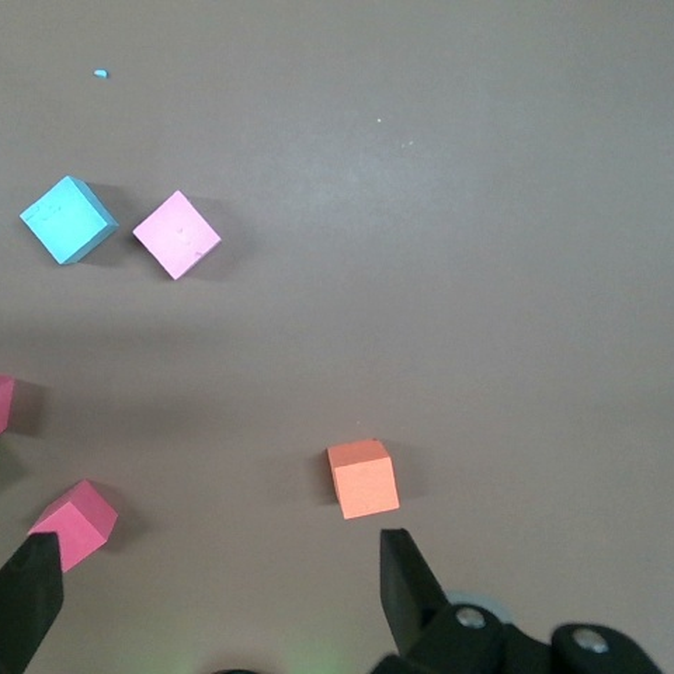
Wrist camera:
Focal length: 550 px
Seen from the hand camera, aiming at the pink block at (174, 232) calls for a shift up.
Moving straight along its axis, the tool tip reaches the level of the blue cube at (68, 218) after 0.37 m.
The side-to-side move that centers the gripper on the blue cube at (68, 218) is 0.16 m to the left.
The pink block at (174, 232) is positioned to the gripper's left.
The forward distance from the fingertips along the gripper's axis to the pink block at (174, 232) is 0.37 m.
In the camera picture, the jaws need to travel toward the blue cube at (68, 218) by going up.
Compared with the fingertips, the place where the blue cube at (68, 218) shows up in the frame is higher.
